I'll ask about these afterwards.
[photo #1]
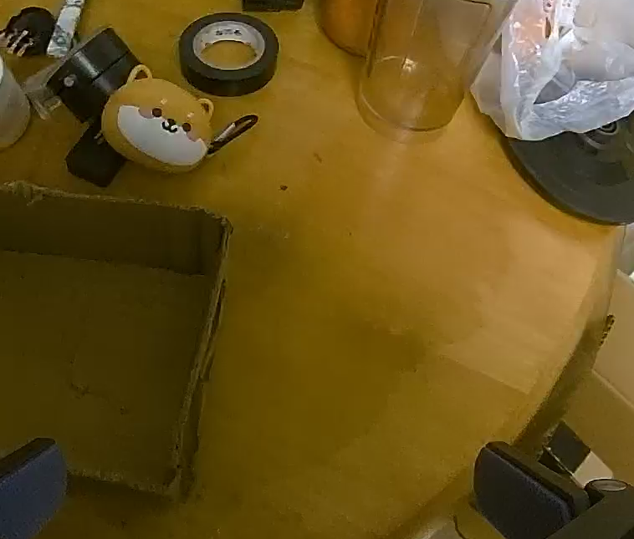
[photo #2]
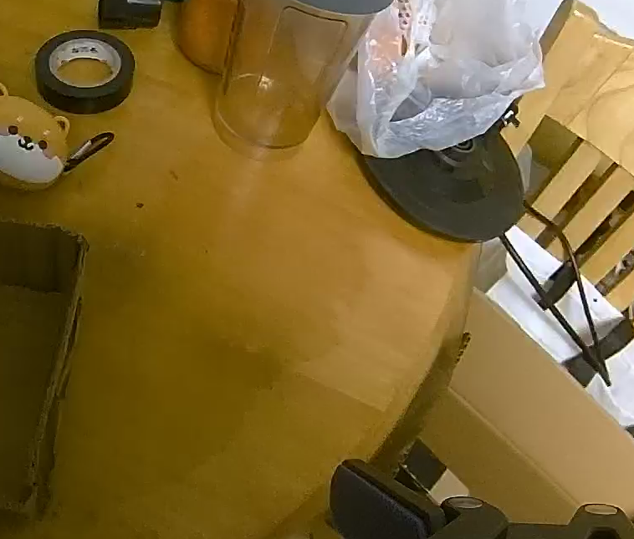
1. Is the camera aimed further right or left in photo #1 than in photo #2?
left
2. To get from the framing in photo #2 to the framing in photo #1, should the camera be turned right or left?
left
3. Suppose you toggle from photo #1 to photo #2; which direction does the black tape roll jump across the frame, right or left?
left
